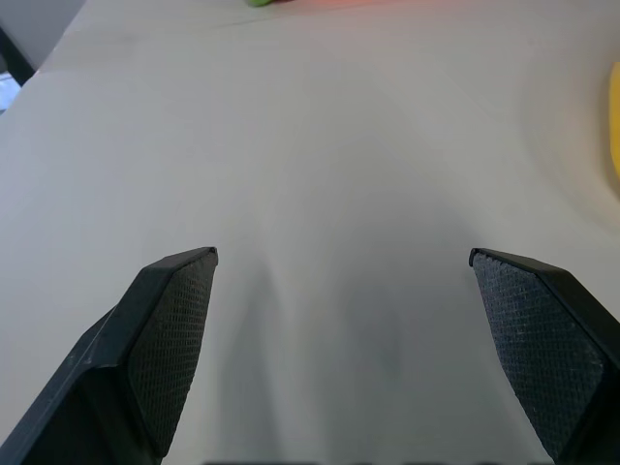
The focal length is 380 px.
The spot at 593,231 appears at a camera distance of 12.9 centimeters.
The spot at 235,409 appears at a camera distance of 10.9 centimeters.
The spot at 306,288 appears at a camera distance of 13.0 centimeters.
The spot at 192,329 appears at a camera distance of 8.4 centimeters.
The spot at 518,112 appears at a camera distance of 17.1 centimeters.
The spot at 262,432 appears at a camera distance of 10.5 centimeters.
